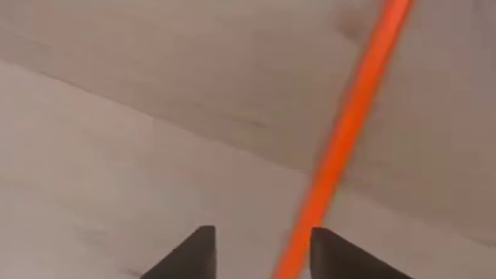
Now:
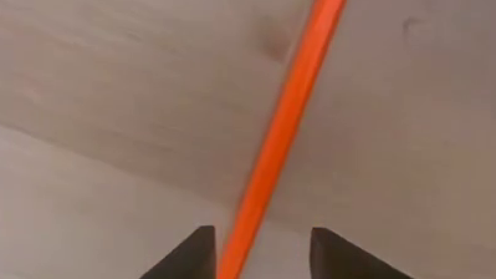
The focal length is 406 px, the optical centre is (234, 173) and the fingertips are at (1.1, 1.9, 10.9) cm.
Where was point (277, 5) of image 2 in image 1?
out of view
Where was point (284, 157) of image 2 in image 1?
[359, 131]
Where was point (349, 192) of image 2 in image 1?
[421, 164]
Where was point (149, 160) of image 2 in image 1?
[237, 132]
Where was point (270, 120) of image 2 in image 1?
[346, 97]
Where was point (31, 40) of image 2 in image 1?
[139, 29]
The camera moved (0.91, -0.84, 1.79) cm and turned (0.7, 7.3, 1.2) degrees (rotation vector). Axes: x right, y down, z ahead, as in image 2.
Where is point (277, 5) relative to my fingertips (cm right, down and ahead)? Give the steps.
Same point in image 1: out of view, so can't triangulate
Estimated depth ≈ 11.7 cm
Right of the camera = (x − centre x) × depth ÷ focal length = (277 − 234) × 11.7 ÷ 406 = 1.2 cm
Down from the camera = (y − centre y) × depth ÷ focal length = (5 − 173) × 11.7 ÷ 406 = -4.8 cm
Offset = (right, down, depth) − fingertips = (1.2, -4.8, 11.7) − (1.1, 1.9, 10.9) = (0.1, -6.7, 0.8) cm
Between the fingers? no
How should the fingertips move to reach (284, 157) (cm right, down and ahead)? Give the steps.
Same point in image 1: (359, 131)
Lens distortion: small
Corrected for the turn = (359, 131) rotated by (-0.7, -7.3, -1.2) degrees = (303, 135)
Disparity in y = 135 − 157 = -22 px
Pixels from centre = 135 − 173 = -38 px
Depth = (focal length × move down − pixels from centre × move ahead) ÷ disparity = (406 × (-0.84) − (-38) × 1.79) ÷ (-22) = (-341.04 − (-68.02)) ÷ (-22) = -273.02 ÷ (-22) = 12.4 cm
Right of the camera = (x − centre x) × depth ÷ focal length = (284 − 234) × 12.4 ÷ 406 = 1.5 cm
Down from the camera = (y − centre y) × depth ÷ focal length = (157 − 173) × 12.4 ÷ 406 = -0.5 cm
Offset = (right, down, depth) − fingertips = (1.5, -0.5, 12.4) − (1.1, 1.9, 10.9) = (0.4, -2.4, 1.5) cm
Between the fingers? no
